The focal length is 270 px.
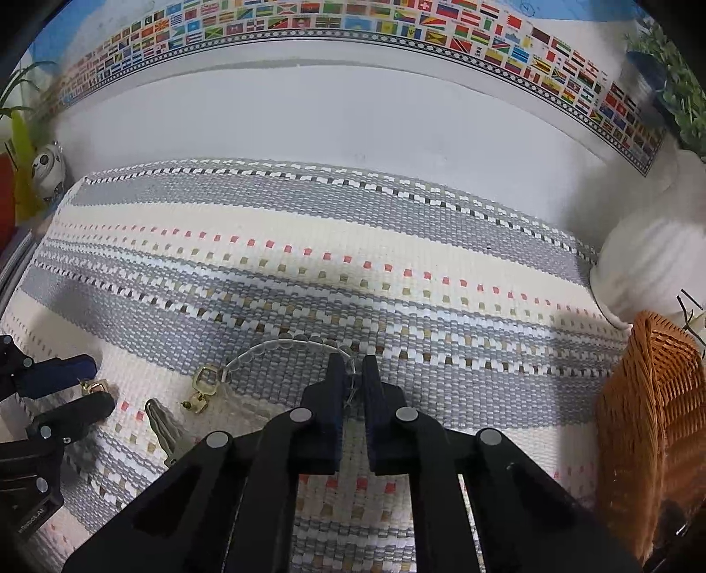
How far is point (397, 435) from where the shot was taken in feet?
0.245

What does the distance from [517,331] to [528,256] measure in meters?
0.076

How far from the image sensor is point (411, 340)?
14.3 cm

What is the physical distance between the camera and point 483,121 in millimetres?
160

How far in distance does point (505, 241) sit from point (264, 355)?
0.633 ft

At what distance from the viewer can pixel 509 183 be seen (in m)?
0.196

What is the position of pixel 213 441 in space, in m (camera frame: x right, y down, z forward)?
(-0.040, 0.043, 0.063)

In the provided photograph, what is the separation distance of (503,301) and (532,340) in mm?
34

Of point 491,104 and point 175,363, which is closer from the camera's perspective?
point 175,363

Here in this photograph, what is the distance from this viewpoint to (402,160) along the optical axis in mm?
202

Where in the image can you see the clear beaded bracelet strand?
[282,341]

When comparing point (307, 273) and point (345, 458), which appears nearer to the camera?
point (345, 458)

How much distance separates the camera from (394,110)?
0.169 m

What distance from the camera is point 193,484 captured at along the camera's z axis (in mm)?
50

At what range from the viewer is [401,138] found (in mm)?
186

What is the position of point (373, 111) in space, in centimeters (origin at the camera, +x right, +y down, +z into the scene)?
(1.6, -13.8, 17.2)

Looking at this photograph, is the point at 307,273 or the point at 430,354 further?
the point at 307,273

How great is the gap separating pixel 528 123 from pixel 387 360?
0.684 feet

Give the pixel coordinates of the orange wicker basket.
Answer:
(648, 418)
